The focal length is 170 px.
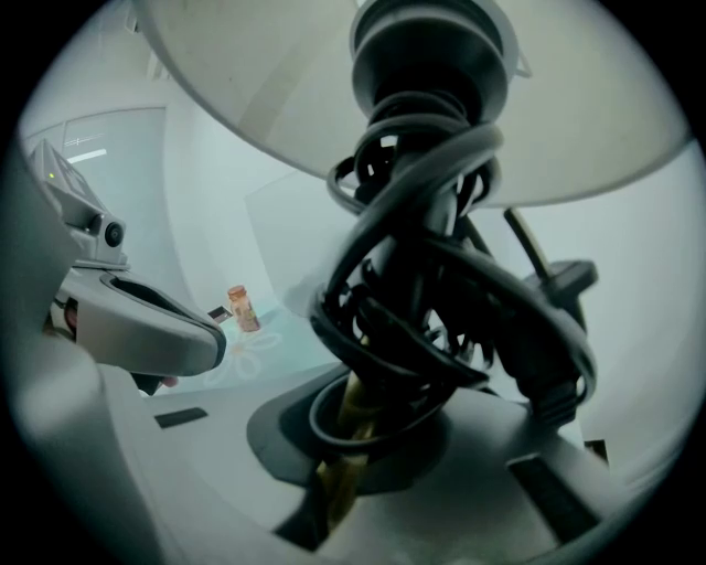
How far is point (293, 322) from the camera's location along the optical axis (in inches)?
11.74

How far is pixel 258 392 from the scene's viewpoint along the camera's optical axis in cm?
17.4

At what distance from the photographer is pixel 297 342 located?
25.2cm

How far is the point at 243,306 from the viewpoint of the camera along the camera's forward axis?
0.264m

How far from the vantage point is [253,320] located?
10.95 inches

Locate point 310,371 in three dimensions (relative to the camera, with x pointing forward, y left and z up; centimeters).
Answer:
(20.2, 5.8, -12.1)

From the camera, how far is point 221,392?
0.168 m

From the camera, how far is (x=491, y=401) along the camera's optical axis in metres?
0.133

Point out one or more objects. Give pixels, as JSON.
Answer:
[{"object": "black cord", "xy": [431, 309]}]

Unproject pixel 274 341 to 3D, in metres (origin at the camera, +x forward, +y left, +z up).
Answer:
(0.257, 0.135, -0.103)

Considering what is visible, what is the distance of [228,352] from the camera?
234 mm
